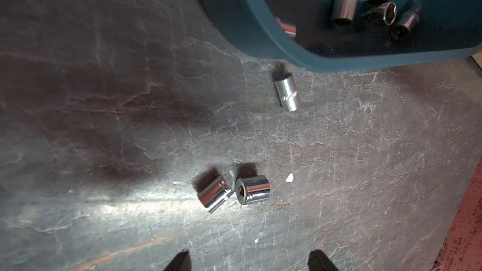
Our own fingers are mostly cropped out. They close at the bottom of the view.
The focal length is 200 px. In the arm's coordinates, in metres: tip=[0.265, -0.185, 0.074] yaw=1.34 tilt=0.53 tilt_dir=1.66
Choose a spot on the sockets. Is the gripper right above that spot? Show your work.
Sockets: at (252, 189)
Where the gripper would land: (215, 208)
Gap right in the image: about 0.028 m
Gap up in the image: about 0.007 m
Image right, in the arm's axes = (cos(yaw), sin(yaw)) = (cos(1.34), sin(1.34)) = (0.229, 0.973)
Image up, in the arm's axes = (-sin(yaw), cos(yaw)) = (-0.973, 0.229)
Move = gap right * image right + gap up * image up = 0.028 * (0.229, 0.973) + 0.007 * (-0.973, 0.229) = (0.000, 0.029) m
Goal = tip + move = (0.265, -0.185) + (0.000, 0.029) = (0.265, -0.156) m
Distance to move = sqrt(0.000^2 + 0.029^2) = 0.029 m
Lined up (within 0.02 m)? 0.029 >= 0.02, so no
